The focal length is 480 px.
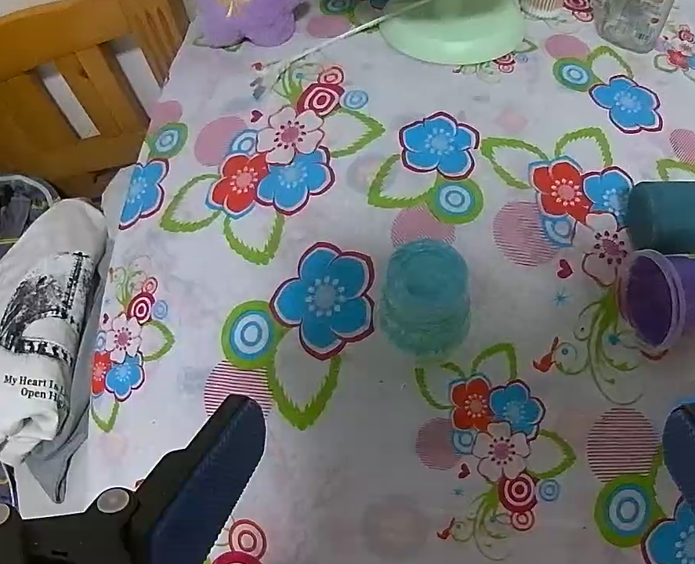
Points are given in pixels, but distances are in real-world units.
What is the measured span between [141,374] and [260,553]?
173 millimetres

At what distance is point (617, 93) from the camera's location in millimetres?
438

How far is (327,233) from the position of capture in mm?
410

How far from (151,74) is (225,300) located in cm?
49.5

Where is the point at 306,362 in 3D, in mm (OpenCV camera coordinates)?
(-32, 61, 365)

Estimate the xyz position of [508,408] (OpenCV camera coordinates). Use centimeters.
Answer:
(11.3, 9.3, 32.6)

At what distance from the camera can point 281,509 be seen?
32.1 centimetres

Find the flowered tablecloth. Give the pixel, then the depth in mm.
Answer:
(377, 467), 324 mm

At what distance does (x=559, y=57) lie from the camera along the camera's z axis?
18.53 inches

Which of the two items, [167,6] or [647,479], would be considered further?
[167,6]

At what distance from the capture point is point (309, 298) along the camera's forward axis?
15.22 inches

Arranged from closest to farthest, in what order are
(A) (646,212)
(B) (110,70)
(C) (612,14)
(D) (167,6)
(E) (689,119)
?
(A) (646,212) < (E) (689,119) < (C) (612,14) < (D) (167,6) < (B) (110,70)

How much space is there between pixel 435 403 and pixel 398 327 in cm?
6.7

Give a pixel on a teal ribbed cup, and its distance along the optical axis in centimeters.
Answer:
(424, 297), 29.0 centimeters

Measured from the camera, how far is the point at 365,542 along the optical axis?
0.30 meters

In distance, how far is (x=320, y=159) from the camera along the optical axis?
44.6cm

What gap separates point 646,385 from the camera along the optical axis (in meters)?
0.31

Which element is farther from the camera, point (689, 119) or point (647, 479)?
point (689, 119)

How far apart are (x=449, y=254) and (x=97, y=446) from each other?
33.0 cm
